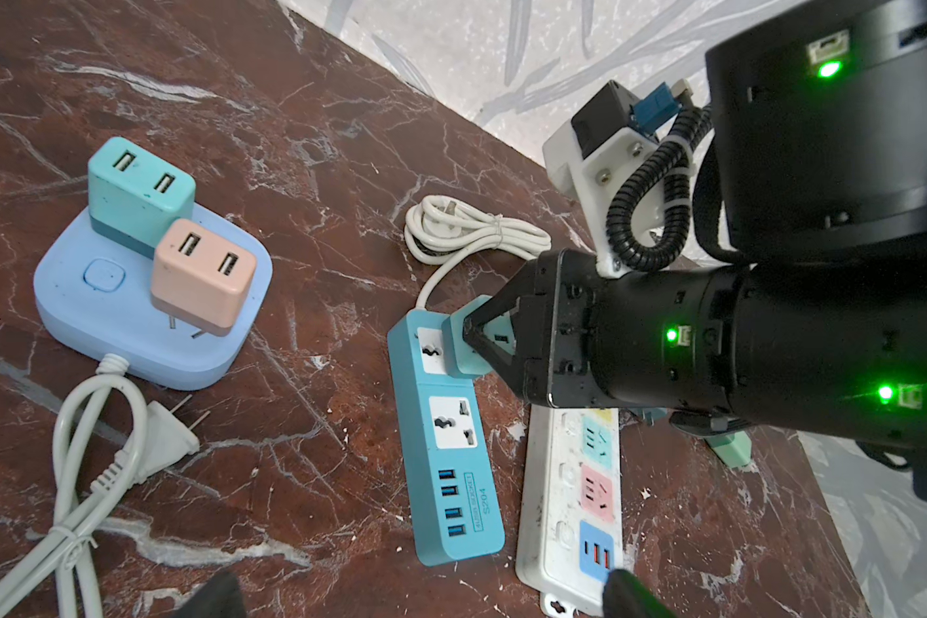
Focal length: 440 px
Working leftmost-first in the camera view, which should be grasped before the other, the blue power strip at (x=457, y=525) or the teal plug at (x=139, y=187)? the teal plug
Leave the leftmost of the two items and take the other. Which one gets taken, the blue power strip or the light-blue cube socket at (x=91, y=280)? the blue power strip
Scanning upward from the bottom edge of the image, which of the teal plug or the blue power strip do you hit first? the blue power strip
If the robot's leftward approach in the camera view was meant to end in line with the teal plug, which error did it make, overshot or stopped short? stopped short
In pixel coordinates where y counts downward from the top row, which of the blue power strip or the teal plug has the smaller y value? the teal plug
